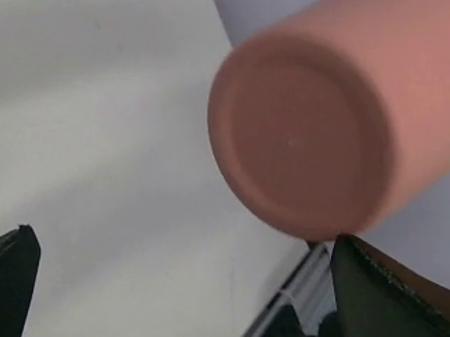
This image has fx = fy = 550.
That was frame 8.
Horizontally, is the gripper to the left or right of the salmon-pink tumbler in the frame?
Left
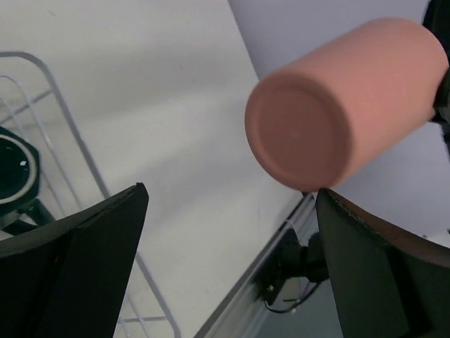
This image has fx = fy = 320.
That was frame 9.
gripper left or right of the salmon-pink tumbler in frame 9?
Left
